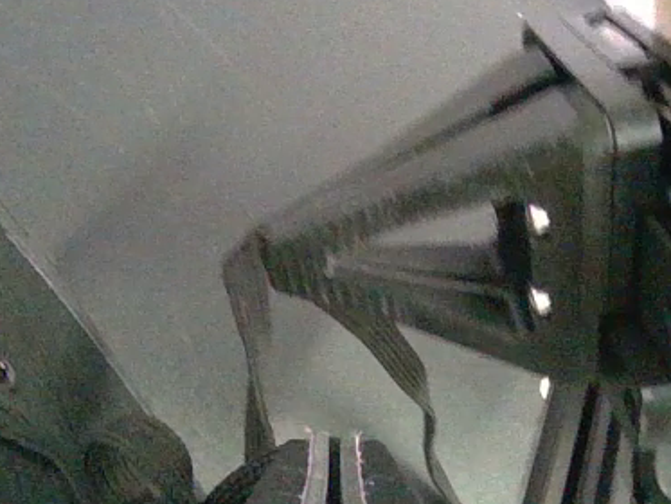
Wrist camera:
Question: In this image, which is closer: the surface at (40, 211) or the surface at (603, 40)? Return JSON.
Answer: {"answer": "surface at (603, 40)"}

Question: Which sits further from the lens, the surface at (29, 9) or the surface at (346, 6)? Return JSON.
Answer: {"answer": "surface at (346, 6)"}

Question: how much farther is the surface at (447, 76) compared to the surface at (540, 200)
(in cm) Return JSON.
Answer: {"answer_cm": 22.0}

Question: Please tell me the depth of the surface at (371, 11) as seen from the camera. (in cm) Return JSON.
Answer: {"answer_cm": 35.0}

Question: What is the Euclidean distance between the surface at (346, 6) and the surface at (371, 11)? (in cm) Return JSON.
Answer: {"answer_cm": 1.6}

